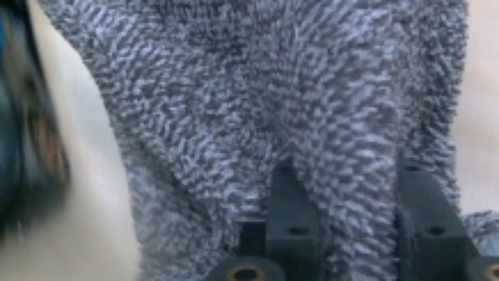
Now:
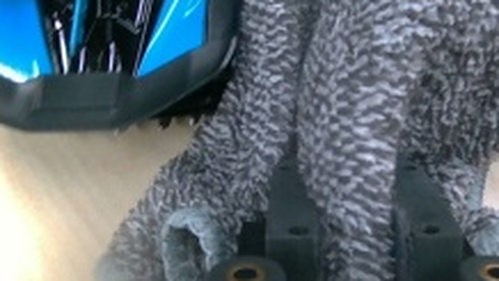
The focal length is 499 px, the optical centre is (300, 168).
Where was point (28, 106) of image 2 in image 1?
out of view
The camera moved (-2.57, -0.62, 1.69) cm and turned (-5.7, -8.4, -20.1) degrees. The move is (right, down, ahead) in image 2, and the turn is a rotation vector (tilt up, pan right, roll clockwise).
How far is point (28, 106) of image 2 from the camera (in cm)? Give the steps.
Match in image 1: out of view, so can't triangulate
Depth by eye ≈ 10.1 cm
